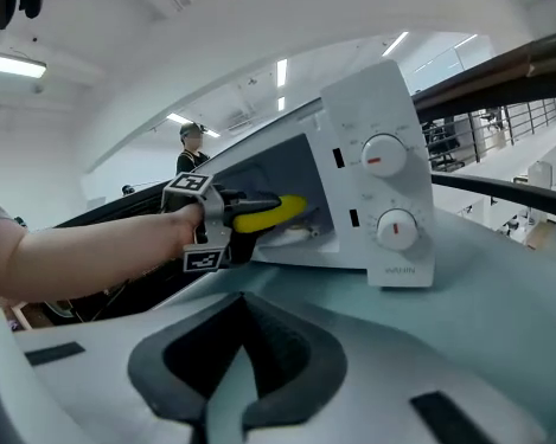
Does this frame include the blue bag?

No

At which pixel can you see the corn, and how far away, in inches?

x=269, y=216, 11.6 inches

